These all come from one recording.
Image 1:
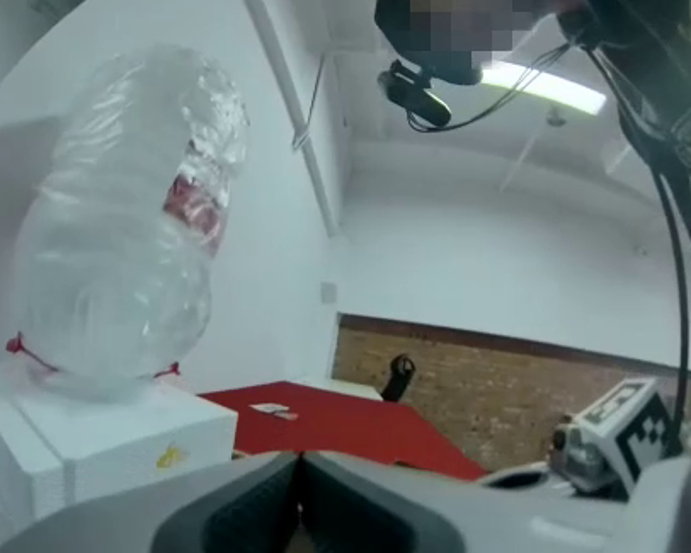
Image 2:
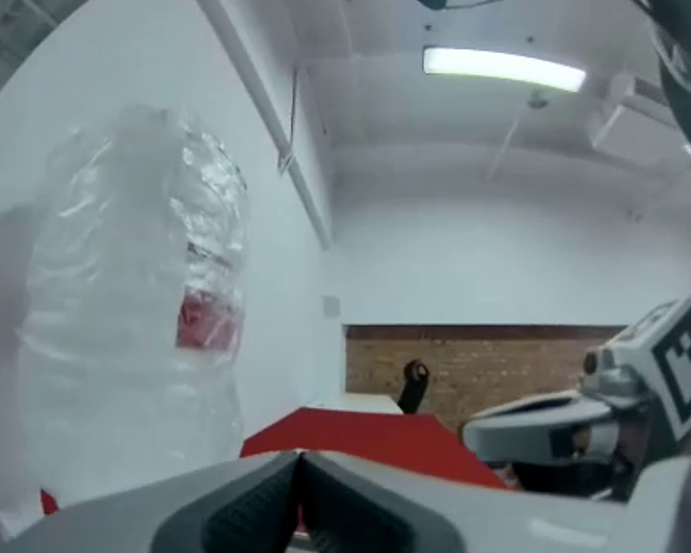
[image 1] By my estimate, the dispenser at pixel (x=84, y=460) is eight centimetres from the camera.
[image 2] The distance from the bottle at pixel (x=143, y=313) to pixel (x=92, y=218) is nine centimetres.
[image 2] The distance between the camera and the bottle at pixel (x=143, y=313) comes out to sixteen centimetres.
